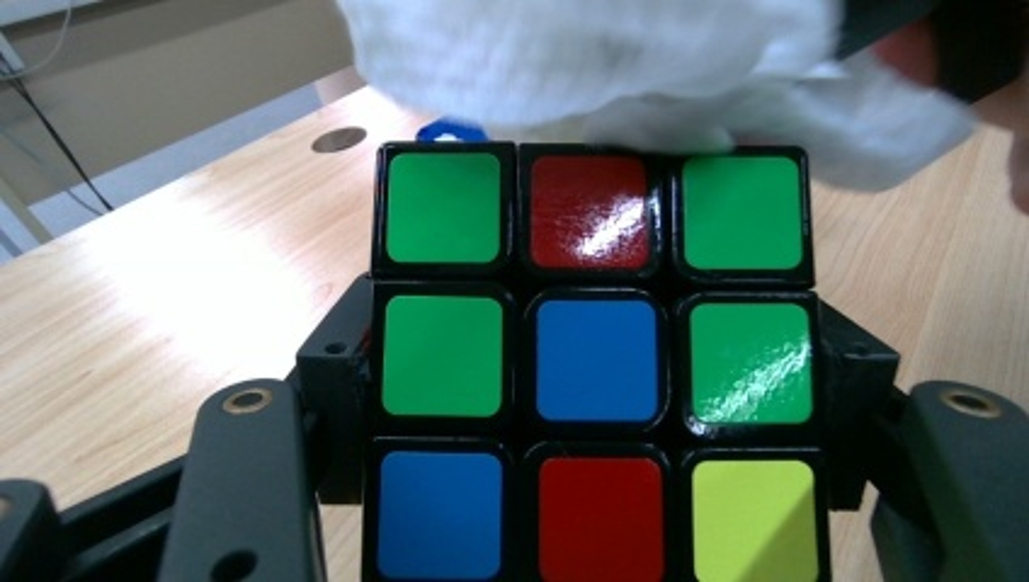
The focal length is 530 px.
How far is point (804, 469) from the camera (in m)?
0.070
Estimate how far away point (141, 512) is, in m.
0.066
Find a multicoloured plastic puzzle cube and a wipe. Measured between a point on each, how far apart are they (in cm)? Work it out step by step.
Multicoloured plastic puzzle cube: at (595, 411), depth ≈ 7.2 cm
Wipe: at (656, 76), depth ≈ 6.7 cm
Offset across the image ≈ 4.4 cm
Depth offset = 7.2 − 6.7 = 0.5 cm
Total distance = √(offset across the image² + depth offset²) = √(4.4² + 0.5²) = 4.4 cm
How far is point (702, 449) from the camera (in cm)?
7.1
